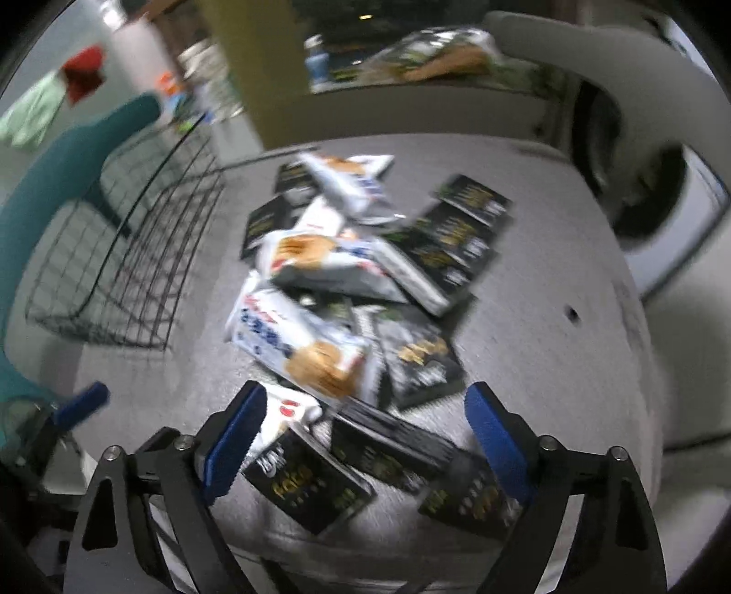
Not the length, the width: how wide is the snack bag at x=290, y=258? Round it.
4 centimeters or so.

